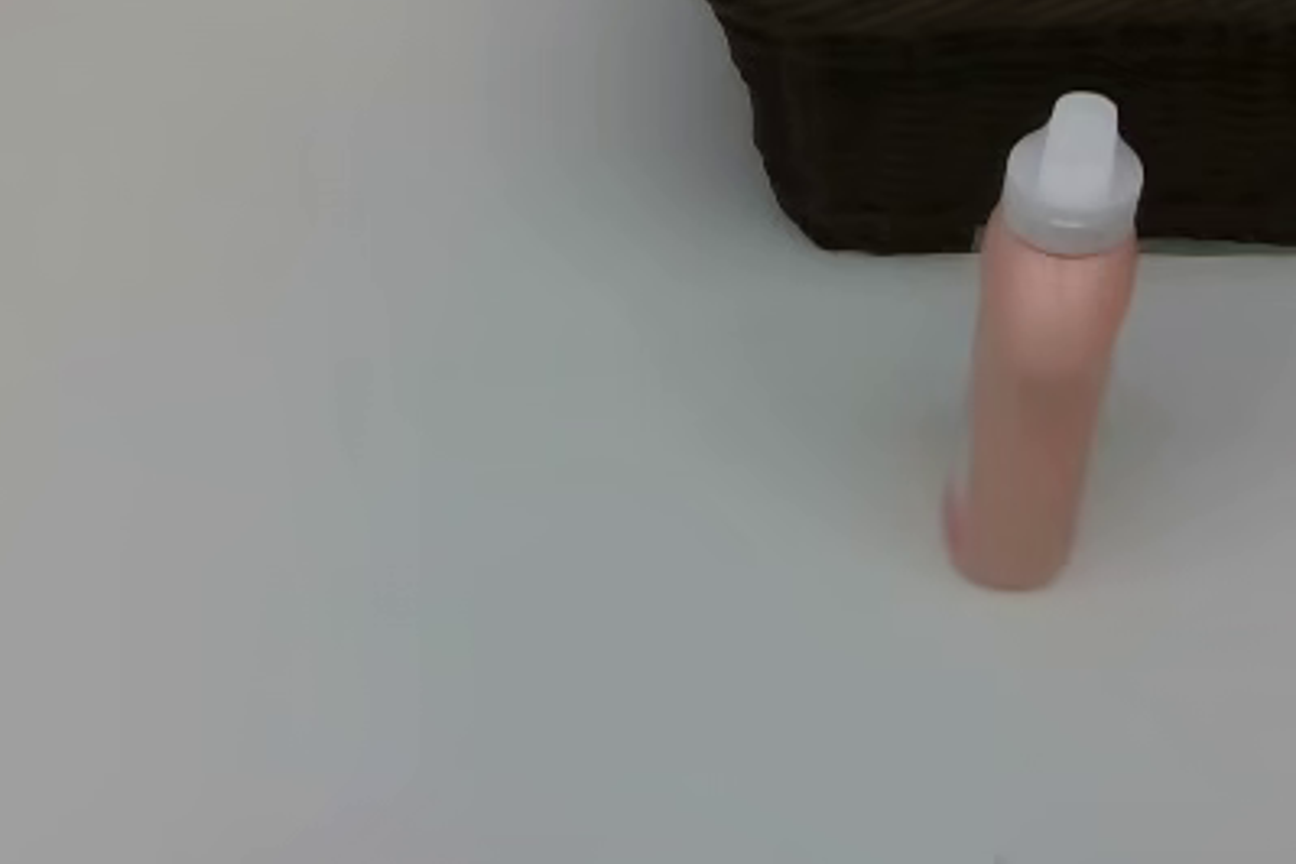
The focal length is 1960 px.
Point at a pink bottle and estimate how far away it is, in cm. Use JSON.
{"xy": [1060, 235], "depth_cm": 39.2}
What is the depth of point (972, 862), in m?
0.418
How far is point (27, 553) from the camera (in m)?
0.474
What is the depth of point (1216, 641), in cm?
45.7
